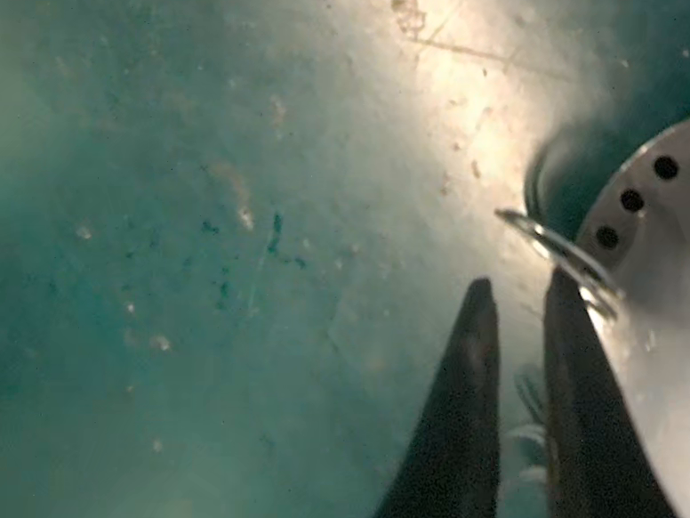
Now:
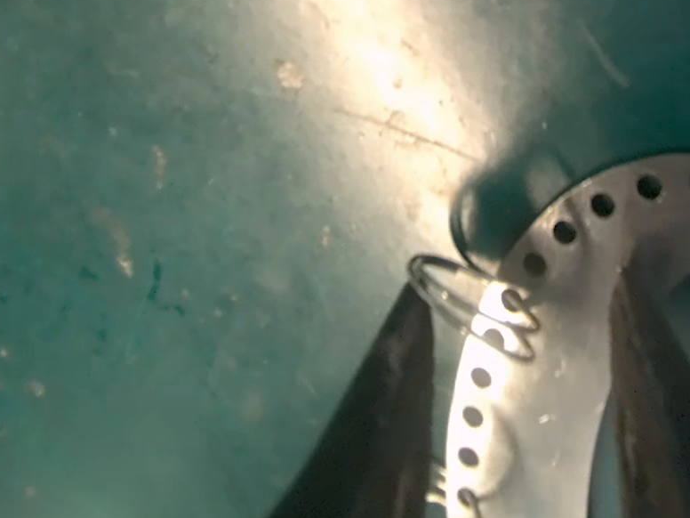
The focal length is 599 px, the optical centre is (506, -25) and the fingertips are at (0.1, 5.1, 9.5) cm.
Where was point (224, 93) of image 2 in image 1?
[342, 38]
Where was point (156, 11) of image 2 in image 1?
out of view
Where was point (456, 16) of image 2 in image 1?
out of view
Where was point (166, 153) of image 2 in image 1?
[285, 102]
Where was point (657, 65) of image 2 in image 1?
out of view
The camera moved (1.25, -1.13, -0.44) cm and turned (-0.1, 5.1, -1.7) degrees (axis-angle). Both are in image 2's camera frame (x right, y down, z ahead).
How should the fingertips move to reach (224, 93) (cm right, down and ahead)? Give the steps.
Match in image 1: (342, 38)
Lens distortion: small
With the camera's turn undone = (342, 38) rotated by (0.1, -5.1, 1.7) degrees = (281, 33)
Shift in y = 33 − 93 = -60 px
Pixels from centre = 33 − (-25) = 58 px
Depth = (focal length × move down − pixels from centre × move ahead) ÷ shift = (599 × (-1.13) − 58 × (-0.44)) ÷ (-60) = (-676.87 − (-25.52)) ÷ (-60) = -651.35 ÷ (-60) = 10.9 cm
Right of the camera ≈ -5.1 cm
Down from the camera ≈ 2.0 cm
From the fingertips = (right, down, depth) − fingertips = (-5.1, 2.0, 10.9) − (0.1, 5.1, 9.5) = (-5.2, -3.1, 1.4) cm
Would the fingertips close on that exact spot? no
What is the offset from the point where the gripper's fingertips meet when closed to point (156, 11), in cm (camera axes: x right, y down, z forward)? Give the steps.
Match in image 1: out of view, so can't triangulate
Depth by eye ≈ 11.7 cm
Right of the camera = (x − centre x) × depth ÷ focal length = (156 − 506) × 11.7 ÷ 599 = -6.8 cm
Down from the camera = (y − centre y) × depth ÷ focal length = (11 − (-25)) × 11.7 ÷ 599 = 0.7 cm
From the fingertips = (right, down, depth) − fingertips = (-6.8, 0.7, 11.7) − (0.1, 5.1, 9.5) = (-6.9, -4.4, 2.2) cm
Would the fingertips close on that exact spot? no
